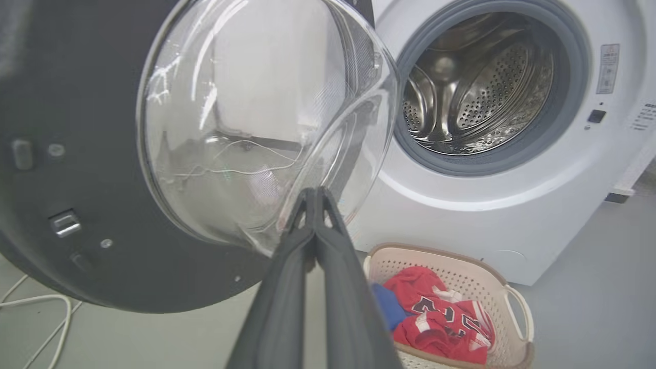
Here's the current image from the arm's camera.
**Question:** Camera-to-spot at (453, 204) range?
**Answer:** ~58.5 centimeters.

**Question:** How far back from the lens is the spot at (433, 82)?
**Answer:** ~80.9 centimeters.

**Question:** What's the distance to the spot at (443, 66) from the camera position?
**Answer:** ~78.3 centimeters.

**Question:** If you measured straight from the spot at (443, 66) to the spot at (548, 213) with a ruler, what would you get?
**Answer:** ~51.0 centimeters.

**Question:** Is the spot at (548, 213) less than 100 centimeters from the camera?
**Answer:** Yes.

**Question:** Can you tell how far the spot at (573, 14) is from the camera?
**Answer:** ~36.8 centimeters.

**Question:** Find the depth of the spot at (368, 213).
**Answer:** ~64.5 centimeters.

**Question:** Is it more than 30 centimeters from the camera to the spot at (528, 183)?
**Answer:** Yes.

